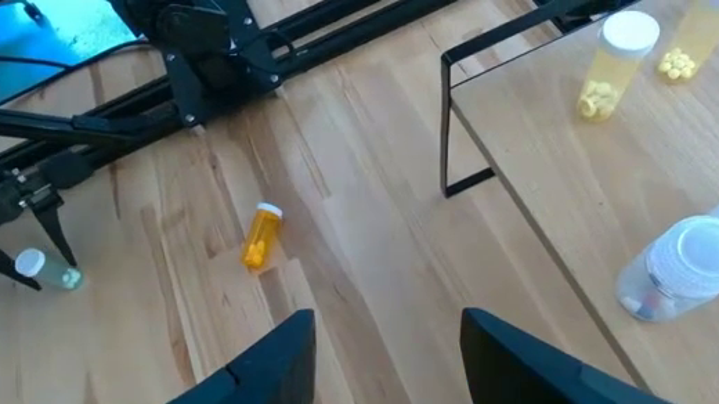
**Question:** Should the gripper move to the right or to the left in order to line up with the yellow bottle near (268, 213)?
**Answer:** left

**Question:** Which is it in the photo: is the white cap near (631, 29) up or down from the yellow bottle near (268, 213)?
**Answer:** up

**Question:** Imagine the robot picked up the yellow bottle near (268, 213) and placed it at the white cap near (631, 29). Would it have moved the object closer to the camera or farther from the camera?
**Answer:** closer

